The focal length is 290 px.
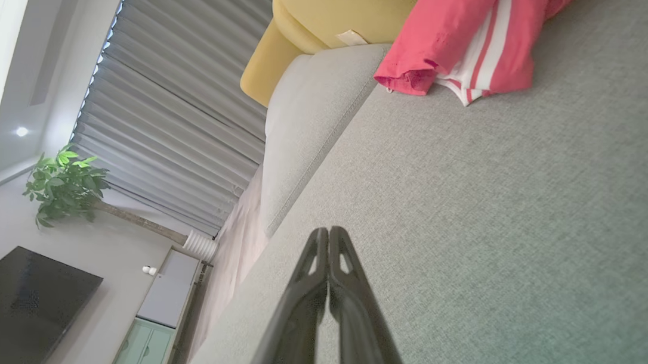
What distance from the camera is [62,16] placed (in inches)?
115.60

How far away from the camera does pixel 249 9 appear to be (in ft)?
11.272

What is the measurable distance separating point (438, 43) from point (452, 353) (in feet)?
0.604

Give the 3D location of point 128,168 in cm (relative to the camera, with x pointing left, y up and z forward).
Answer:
(253.9, 16.9, 382.2)

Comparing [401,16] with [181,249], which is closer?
[401,16]

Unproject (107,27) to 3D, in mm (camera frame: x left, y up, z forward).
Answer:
(2314, 1659, 3236)

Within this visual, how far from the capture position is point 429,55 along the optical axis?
7.77 inches

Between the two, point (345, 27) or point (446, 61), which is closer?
point (446, 61)

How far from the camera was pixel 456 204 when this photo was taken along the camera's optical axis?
183 mm

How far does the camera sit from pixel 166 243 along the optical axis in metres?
3.553

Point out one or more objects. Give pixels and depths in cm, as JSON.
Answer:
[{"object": "plant", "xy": [65, 186], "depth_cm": 290.8}, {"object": "dark screen", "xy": [9, 320], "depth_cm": 183.9}, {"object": "garment", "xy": [468, 29], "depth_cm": 19.1}]

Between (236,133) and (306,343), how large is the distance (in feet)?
13.232

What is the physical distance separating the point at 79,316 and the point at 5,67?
2.243 metres

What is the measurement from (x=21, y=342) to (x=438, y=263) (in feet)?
9.308

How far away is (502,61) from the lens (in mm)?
182

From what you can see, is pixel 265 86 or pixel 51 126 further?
pixel 51 126

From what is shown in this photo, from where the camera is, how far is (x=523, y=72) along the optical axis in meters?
0.175

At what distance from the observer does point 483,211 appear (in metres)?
0.165
